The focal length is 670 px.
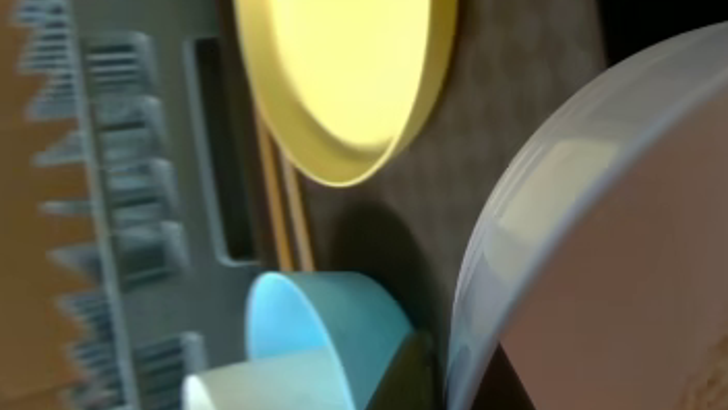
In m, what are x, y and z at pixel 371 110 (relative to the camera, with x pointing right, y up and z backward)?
(0.004, 0.043, -0.307)

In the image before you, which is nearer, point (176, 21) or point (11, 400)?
point (176, 21)

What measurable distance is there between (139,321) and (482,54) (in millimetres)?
286

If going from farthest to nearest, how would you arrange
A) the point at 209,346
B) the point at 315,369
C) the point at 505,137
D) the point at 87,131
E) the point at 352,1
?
the point at 209,346 → the point at 87,131 → the point at 315,369 → the point at 352,1 → the point at 505,137

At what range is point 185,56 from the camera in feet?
1.423

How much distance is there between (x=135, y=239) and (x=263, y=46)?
145 mm

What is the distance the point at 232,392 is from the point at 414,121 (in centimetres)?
14.3

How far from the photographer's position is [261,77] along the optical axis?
373mm

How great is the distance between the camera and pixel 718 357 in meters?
0.134

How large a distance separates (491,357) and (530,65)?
154 millimetres

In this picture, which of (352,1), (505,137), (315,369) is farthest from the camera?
(315,369)

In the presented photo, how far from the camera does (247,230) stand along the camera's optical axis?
0.453m

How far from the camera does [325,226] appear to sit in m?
0.378

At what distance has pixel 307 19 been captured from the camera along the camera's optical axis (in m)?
0.341

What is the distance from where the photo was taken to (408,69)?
275mm

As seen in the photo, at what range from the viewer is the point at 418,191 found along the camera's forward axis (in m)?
0.291

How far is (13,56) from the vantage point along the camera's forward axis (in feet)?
3.375

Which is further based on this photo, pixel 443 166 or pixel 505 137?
pixel 443 166

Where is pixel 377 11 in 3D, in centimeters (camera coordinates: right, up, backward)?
(0.6, 8.4, -28.6)

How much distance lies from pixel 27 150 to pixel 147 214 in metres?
0.705

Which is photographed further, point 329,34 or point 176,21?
point 176,21

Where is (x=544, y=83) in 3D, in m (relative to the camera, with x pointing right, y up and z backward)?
(0.059, 0.039, -0.212)

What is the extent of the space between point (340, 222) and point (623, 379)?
24.0cm
